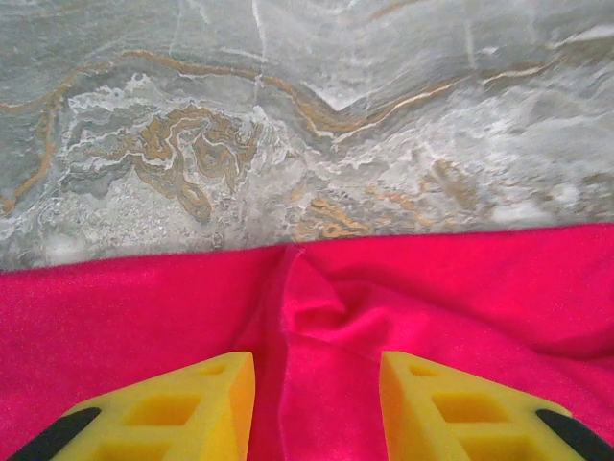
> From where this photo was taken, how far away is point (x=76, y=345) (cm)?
15.2 cm
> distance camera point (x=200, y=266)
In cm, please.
16.1 cm
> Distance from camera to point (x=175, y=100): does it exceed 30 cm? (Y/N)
N
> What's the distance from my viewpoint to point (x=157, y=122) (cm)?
16.0 cm
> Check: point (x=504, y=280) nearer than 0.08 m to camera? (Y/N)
N
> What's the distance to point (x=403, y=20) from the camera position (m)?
0.182 m
